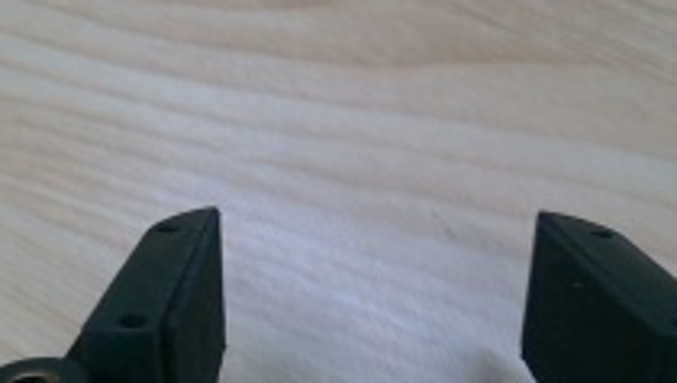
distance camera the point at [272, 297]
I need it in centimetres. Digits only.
12.4
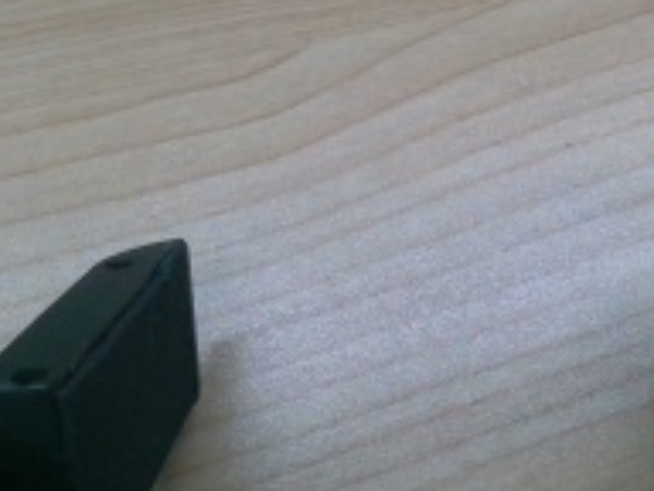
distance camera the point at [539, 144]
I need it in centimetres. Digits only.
12.4
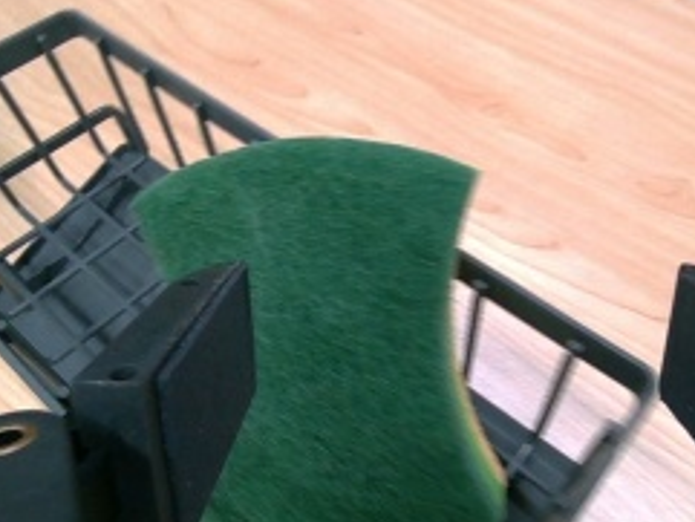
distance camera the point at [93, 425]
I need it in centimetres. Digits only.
6.7
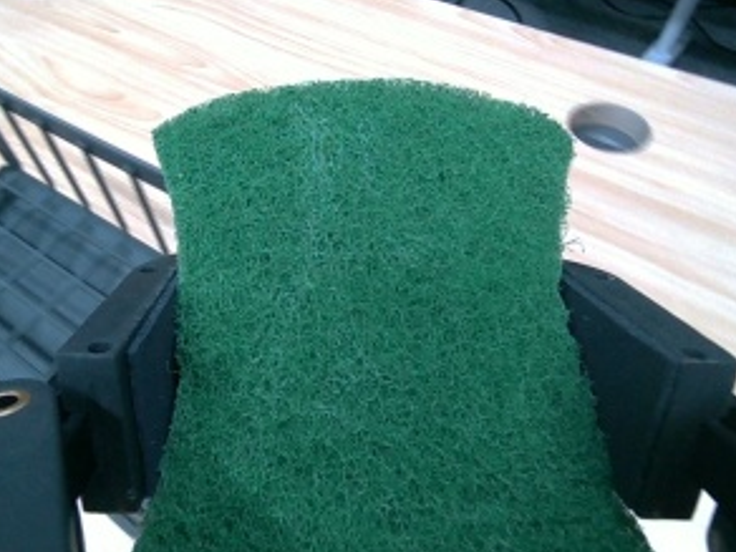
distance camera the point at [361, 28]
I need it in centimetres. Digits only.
43.6
